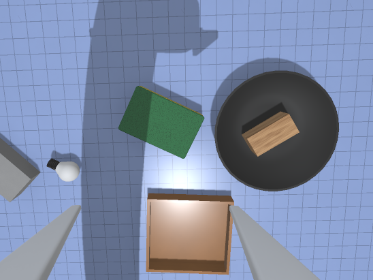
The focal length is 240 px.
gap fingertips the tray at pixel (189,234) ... 0.260 metres
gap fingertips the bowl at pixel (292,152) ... 0.274 metres
